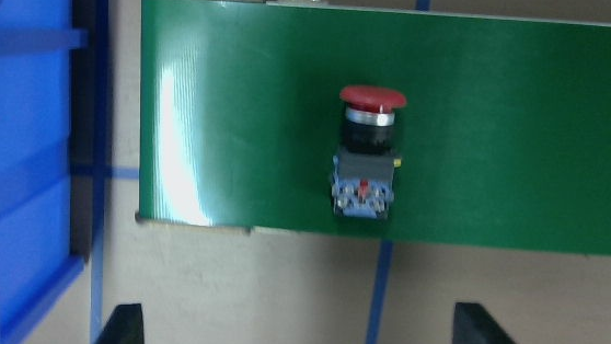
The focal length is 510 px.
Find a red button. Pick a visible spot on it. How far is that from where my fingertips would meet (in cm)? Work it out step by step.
Where the fingertips would meet: pixel (302, 313), depth ≈ 16.0 cm
Red button: pixel (371, 99), depth ≈ 30.5 cm
Forward = object depth - fingertip depth = 30.5 - 16.0 = 14.5 cm
Right of the fingertips ≈ 5.3 cm
Down from the fingertips ≈ -7.7 cm
Distance = √(forward² + right² + down²) = √(14.5² + 5.3² + (-7.7)²) = 17.3 cm
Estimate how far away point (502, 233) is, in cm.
33.6
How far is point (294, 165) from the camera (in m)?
0.334
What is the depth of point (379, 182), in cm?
30.8
